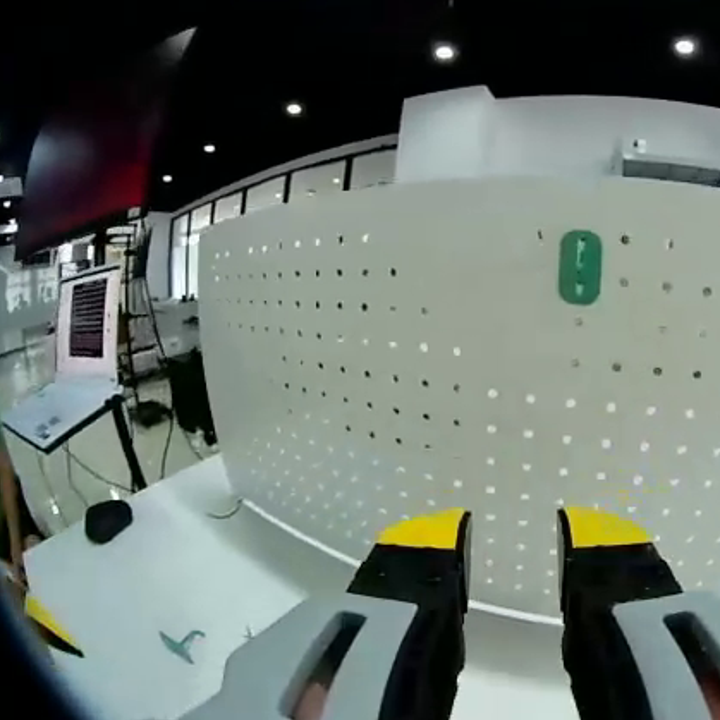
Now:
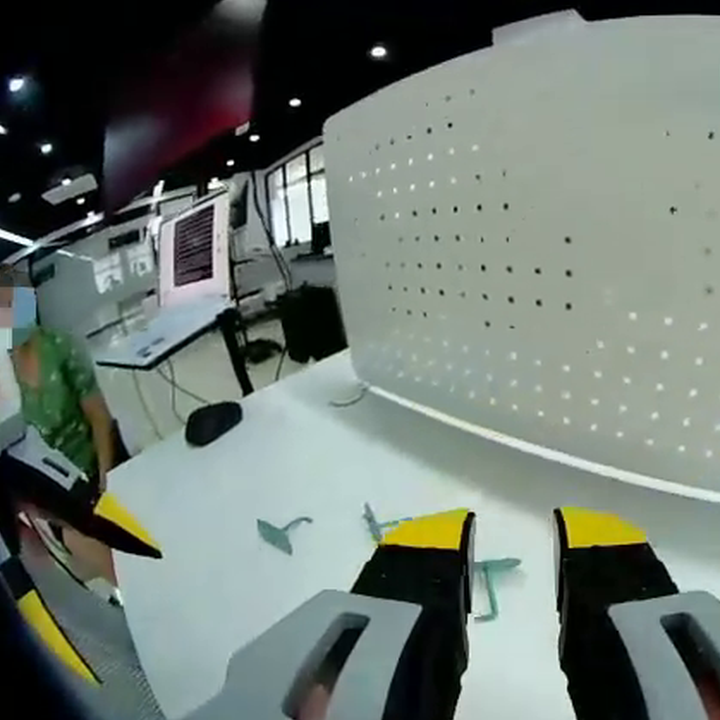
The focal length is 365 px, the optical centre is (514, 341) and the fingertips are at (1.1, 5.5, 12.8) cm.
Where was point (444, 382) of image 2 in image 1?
[317, 499]
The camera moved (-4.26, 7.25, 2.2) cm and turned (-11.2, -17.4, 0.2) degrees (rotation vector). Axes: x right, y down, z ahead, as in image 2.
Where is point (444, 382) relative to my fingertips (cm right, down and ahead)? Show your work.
Same point in image 1: (317, 499)
Lens distortion: too large to triangulate
Estimated depth ≈ 38.0 cm
Right of the camera ≈ -7.4 cm
Down from the camera ≈ 4.4 cm
Offset = (right, down, depth) - fingertips = (-7.4, 4.4, 38.0) - (1.1, 5.5, 12.8) = (-8.5, -1.1, 25.2) cm
Is that point where the fingertips would close? no
